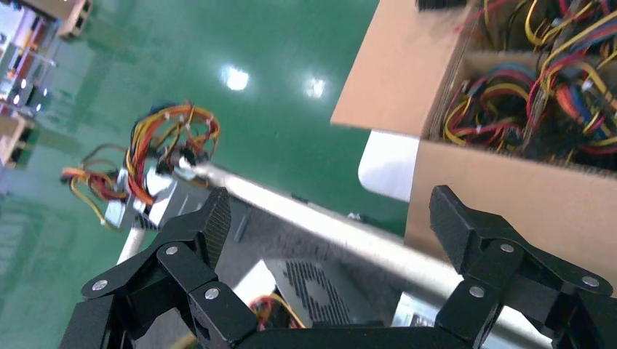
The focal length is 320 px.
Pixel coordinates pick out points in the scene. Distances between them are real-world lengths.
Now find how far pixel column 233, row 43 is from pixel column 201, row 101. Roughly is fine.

It comes to 45 cm.

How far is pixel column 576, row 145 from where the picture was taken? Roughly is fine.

27 cm, roughly.

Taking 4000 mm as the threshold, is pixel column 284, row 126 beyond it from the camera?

No.

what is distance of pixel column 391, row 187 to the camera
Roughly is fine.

I'd estimate 62 cm.

